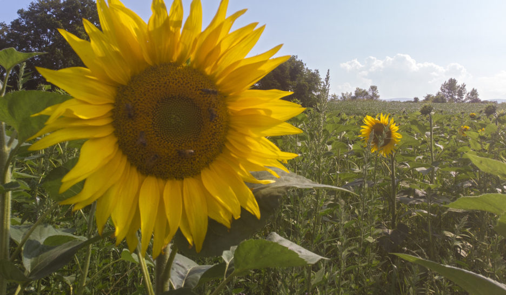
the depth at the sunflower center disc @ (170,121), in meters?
0.459m
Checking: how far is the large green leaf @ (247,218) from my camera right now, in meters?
0.441m
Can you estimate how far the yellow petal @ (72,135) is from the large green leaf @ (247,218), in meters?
0.208m
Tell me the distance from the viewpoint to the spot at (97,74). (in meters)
0.426m
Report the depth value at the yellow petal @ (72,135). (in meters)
0.405m
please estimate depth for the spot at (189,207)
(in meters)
0.444m
